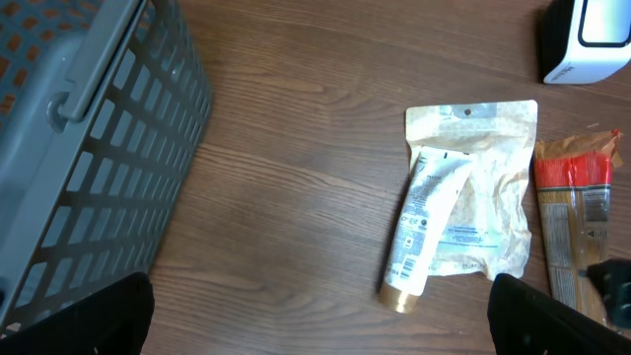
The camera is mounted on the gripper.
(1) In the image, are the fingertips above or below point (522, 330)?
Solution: above
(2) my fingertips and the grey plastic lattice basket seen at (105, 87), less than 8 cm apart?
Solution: nope
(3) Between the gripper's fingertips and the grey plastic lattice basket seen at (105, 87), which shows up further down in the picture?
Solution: the gripper's fingertips
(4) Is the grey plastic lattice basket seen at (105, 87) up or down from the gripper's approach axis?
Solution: up
